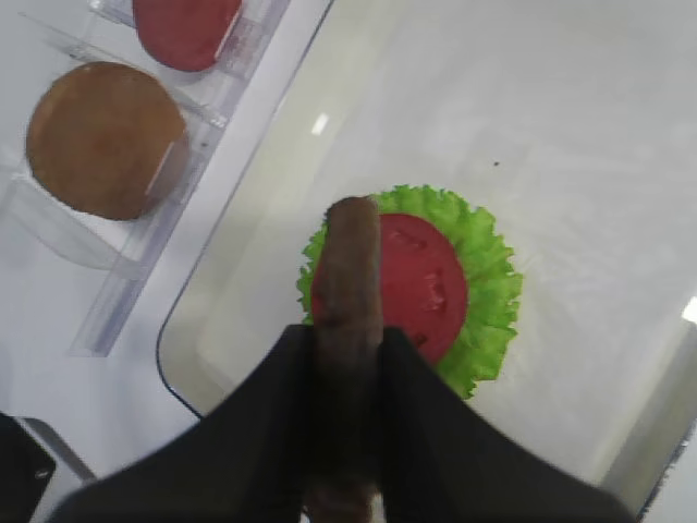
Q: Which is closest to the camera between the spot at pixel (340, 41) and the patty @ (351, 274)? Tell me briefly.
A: The patty @ (351, 274) is nearer.
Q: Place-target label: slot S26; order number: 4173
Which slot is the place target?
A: slot S26
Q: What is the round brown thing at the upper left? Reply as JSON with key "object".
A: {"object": "brown patty"}
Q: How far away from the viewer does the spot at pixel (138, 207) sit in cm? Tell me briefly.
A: Around 34.5 cm.
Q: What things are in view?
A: lettuce, tomato slices, brown patty, clear plastic rack, white tray, gripper
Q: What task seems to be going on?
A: assembling a burger
